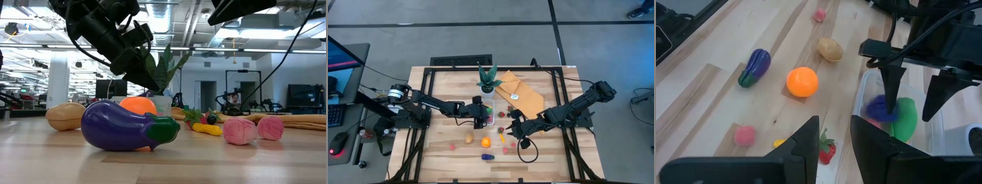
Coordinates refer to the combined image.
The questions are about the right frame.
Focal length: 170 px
1. How far in the gripper's pointing direction does the eggplant at pixel (755, 67) lie beyond the fingertips? (in centimeters) Digits only.
16.9
2. What translation, sideways and vertical only, points the jaws at the eggplant at pixel (755, 67)? (in centimeters) Digits only. Positive means right and down.
[-11.5, +0.0]
3. What's the distance from the claw tips to the strawberry at pixel (827, 150)? (in centimeters) Digits only.
15.0
4. Quick sanity check: is the potato at pixel (829, 49) closer than 50 cm to the end effector tips?
yes
